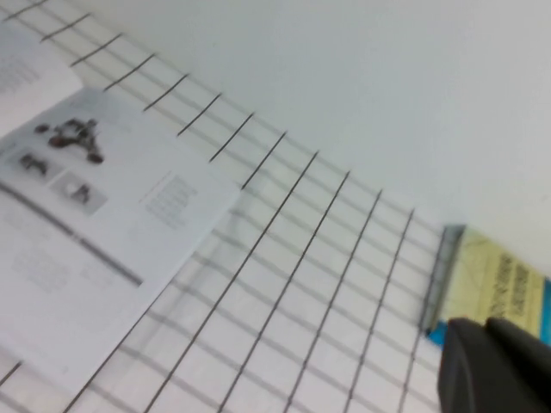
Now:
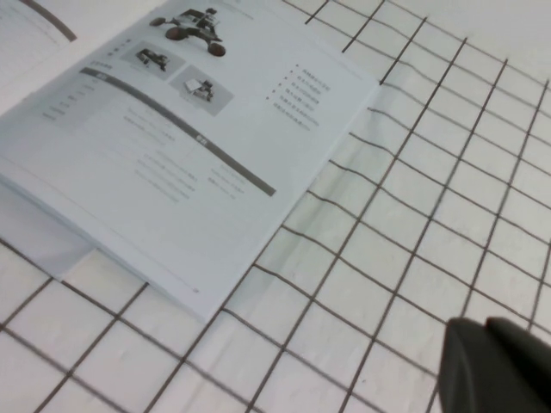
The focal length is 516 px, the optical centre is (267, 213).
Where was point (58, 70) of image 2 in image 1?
out of view
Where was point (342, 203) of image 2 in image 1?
[201, 292]
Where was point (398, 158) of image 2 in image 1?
[251, 255]
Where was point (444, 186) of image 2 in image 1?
[289, 278]
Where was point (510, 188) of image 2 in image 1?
[342, 281]
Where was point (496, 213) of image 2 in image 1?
[326, 304]
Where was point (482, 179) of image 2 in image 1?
[318, 274]
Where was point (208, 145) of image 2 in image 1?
[83, 242]
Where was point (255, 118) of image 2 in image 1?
[129, 217]
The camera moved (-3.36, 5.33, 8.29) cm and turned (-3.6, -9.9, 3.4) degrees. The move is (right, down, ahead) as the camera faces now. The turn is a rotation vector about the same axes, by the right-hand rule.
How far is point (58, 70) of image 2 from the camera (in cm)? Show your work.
Match in image 1: out of view, so can't triangulate
Estimated depth: about 38.2 cm
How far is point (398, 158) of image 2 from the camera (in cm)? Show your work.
Match in image 1: (251, 255)
Lens distortion: small
Without the rotation = (251, 255) rotated by (3.6, 9.9, -3.4) degrees = (342, 221)
Disparity in y = 221 - 158 = 63 px
Pixels from centre = 221 - 213 = 8 px
Depth = (focal length * move down - pixels from centre * move ahead) / disparity = (516 * 5.33 - 8 * 8.29) / 63 = (2750.28 - 66.32) / 63 = 2683.96 / 63 = 42.6 cm
